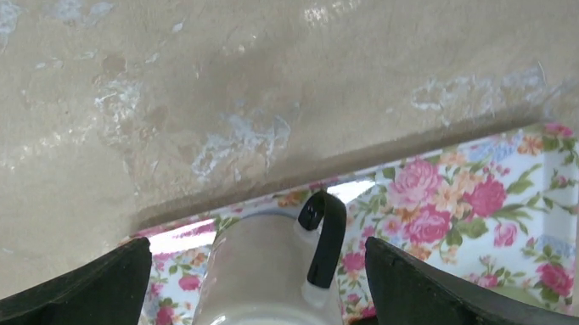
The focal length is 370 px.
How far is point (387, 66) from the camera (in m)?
0.208
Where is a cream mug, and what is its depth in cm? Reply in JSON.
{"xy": [272, 322], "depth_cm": 17.6}
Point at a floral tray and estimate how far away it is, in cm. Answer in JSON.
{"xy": [487, 195], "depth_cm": 23.6}
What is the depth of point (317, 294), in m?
0.181
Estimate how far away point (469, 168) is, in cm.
22.9
